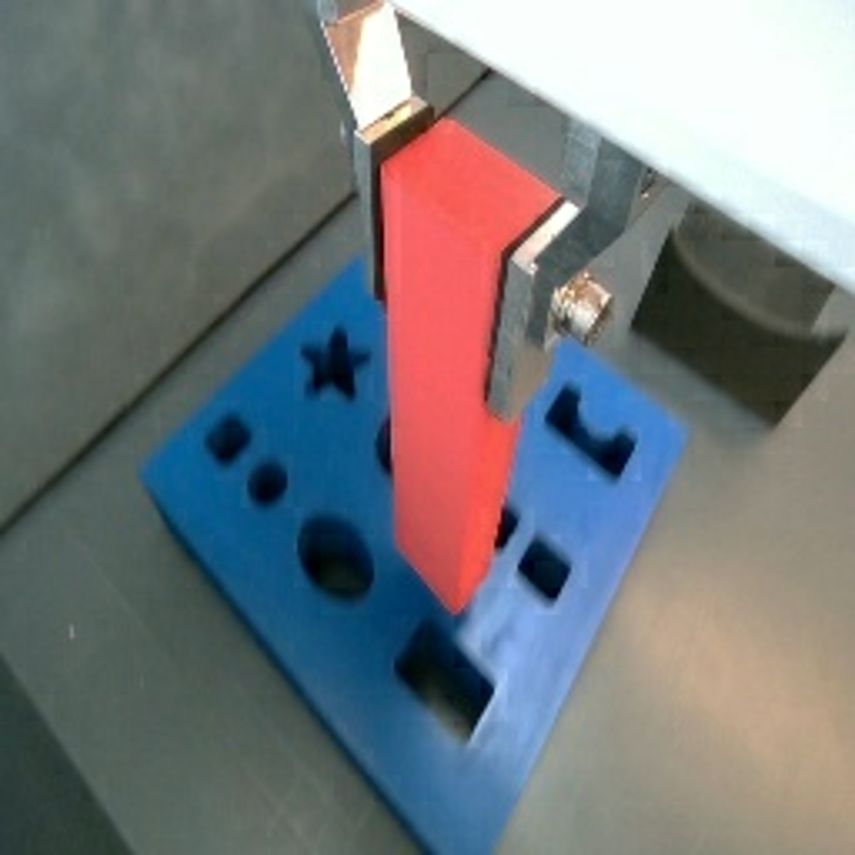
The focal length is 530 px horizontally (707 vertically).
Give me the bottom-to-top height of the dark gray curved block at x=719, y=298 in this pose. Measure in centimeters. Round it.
6 cm
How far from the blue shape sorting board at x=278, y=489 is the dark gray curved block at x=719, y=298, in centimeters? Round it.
31 cm
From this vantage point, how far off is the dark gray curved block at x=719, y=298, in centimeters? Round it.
36 cm
